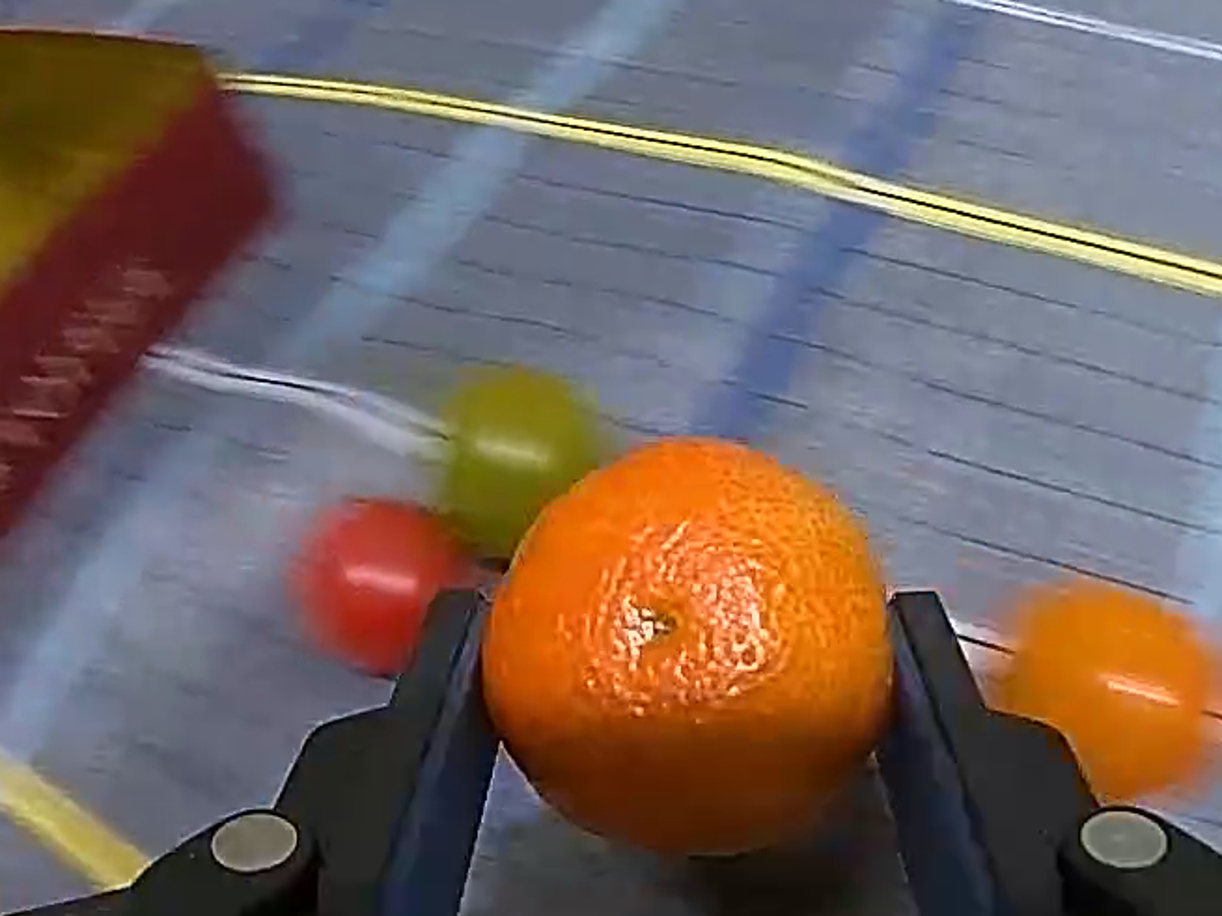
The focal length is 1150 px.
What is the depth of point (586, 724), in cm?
9.7
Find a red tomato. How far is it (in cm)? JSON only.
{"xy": [372, 564], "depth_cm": 18.8}
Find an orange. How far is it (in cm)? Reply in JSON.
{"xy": [683, 648], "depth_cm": 9.6}
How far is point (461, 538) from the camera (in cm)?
20.2
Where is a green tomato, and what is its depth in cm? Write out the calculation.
Position in the image: (517, 430)
Edges: (443, 512), (569, 383)
Span in pixels = sqrt((569 - 443)**2 + (512 - 383)**2) = 180 px
Physical span ~ 3.3 cm
Depth = focal length * physical span / span in pixels = 1150 * 3.3 / 180 = 21.1 cm
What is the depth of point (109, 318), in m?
0.254
